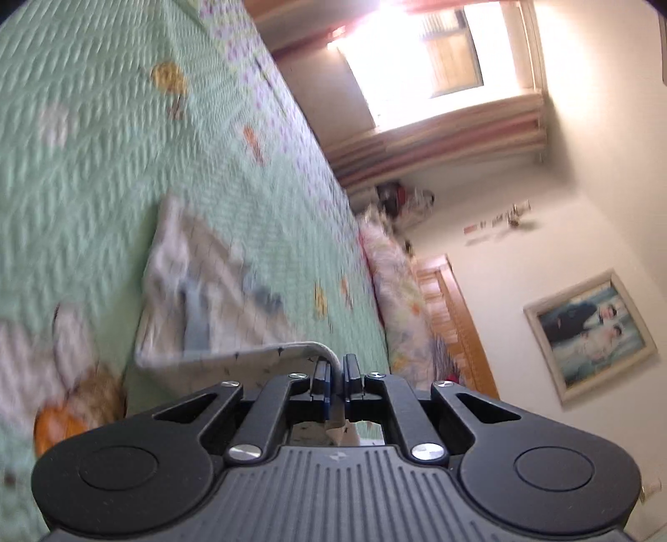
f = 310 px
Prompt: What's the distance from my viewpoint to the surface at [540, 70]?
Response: 1799 mm.

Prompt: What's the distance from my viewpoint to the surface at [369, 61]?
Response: 2111 mm.

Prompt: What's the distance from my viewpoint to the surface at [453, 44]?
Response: 2306 mm.

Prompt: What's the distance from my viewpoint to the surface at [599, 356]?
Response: 1496 mm.

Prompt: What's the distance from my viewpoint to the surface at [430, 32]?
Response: 2208 mm.

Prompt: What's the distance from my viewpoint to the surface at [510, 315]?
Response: 1983 mm.

